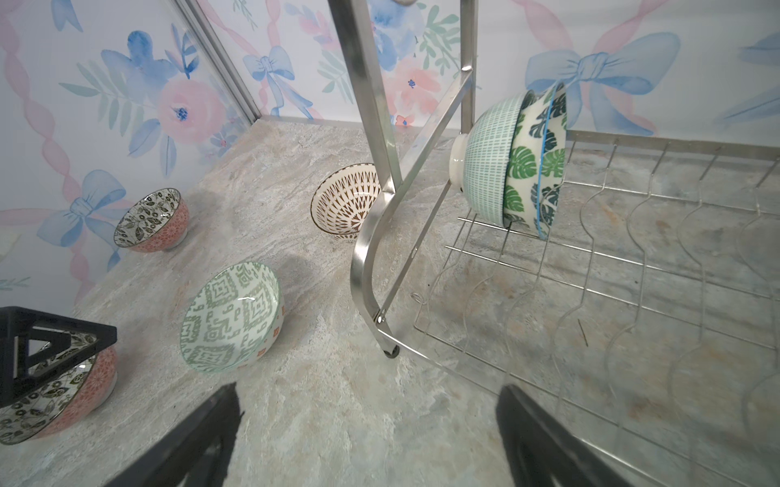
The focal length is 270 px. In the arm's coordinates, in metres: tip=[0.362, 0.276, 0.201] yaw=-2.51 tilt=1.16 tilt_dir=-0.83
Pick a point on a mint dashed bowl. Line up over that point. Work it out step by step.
Mint dashed bowl: at (486, 169)
Going straight down, the gripper lands at: (420, 444)
Gap right in the image ≈ 0.087 m
Gap up in the image ≈ 0.163 m
Image right, in the arm's axes = (cos(yaw), sin(yaw)) = (cos(-2.51), sin(-2.51)) = (-0.807, -0.590)
Image up, in the arm's axes = (-sin(yaw), cos(yaw)) = (0.590, -0.807)
Move = gap right * image right + gap up * image up = 0.087 * (-0.807, -0.590) + 0.163 * (0.590, -0.807) = (0.026, -0.183) m
Goal = tip + move = (0.362, 0.276) + (0.026, -0.183) = (0.388, 0.093) m
Distance to move = sqrt(0.026^2 + (-0.183)^2) = 0.185 m
Already lined up (within 0.02 m)? 0.185 >= 0.02, so no
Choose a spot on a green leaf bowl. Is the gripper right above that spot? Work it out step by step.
Green leaf bowl: at (536, 169)
Going straight down, the gripper lands at: (420, 444)
Gap right in the image ≈ 0.116 m
Gap up in the image ≈ 0.140 m
Image right, in the arm's axes = (cos(yaw), sin(yaw)) = (cos(-2.51), sin(-2.51)) = (-0.807, -0.590)
Image up, in the arm's axes = (-sin(yaw), cos(yaw)) = (0.590, -0.807)
Move = gap right * image right + gap up * image up = 0.116 * (-0.807, -0.590) + 0.140 * (0.590, -0.807) = (-0.011, -0.181) m
Goal = tip + move = (0.362, 0.276) + (-0.011, -0.181) = (0.351, 0.095) m
Distance to move = sqrt((-0.011)^2 + (-0.181)^2) = 0.181 m
Lined up (within 0.02 m)? 0.181 >= 0.02, so no
